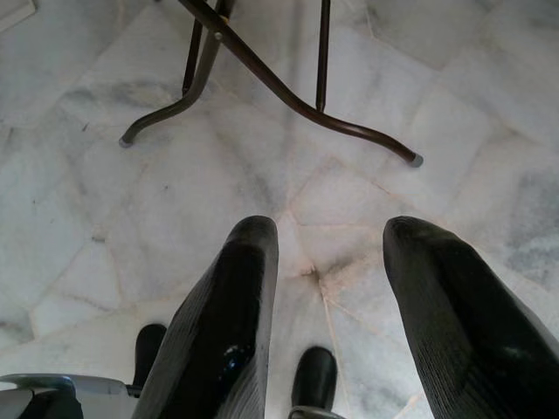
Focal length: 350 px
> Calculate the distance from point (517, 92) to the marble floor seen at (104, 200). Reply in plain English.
The distance from point (517, 92) to the marble floor seen at (104, 200) is 95 centimeters.
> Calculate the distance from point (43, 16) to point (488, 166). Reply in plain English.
The distance from point (43, 16) to point (488, 166) is 118 centimeters.
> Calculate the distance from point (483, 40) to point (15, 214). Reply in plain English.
The distance from point (483, 40) to point (15, 214) is 117 centimeters.
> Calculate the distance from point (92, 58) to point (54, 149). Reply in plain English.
The distance from point (92, 58) to point (54, 149) is 26 centimeters.
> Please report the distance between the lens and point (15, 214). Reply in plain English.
The distance from the camera to point (15, 214) comes out to 81 centimeters.
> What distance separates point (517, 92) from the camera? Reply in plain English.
Looking through the camera, point (517, 92) is about 78 centimeters away.
